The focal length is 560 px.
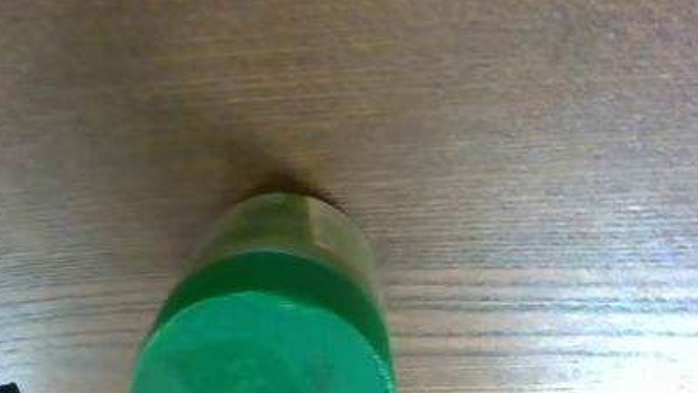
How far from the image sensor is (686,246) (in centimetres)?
21.4

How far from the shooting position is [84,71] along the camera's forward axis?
0.188 meters

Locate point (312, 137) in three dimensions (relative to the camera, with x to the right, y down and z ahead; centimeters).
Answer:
(-1.3, -2.0, 19.8)

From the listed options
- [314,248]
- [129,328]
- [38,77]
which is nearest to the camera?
[314,248]

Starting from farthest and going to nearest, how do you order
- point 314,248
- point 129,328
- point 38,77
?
1. point 129,328
2. point 38,77
3. point 314,248

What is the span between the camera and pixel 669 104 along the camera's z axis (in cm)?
20.0

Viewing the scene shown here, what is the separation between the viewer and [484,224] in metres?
0.209

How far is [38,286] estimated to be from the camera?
0.210m

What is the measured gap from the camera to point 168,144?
196 millimetres

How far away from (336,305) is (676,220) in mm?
142

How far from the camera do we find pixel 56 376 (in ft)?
0.727

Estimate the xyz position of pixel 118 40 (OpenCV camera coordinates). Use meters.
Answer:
(-0.079, -0.054, 0.186)

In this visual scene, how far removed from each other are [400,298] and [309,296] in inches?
3.72

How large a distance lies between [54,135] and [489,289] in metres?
0.170

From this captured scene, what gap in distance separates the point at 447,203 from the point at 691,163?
8.1 centimetres

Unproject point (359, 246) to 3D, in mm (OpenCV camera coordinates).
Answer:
(3, 17, 191)

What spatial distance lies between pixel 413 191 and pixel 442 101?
3.3 centimetres

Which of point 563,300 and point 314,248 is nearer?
point 314,248

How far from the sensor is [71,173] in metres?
0.198

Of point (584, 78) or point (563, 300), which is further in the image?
point (563, 300)

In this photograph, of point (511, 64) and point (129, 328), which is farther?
point (129, 328)

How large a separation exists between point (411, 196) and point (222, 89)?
0.076 metres

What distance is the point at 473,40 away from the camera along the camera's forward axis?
192mm
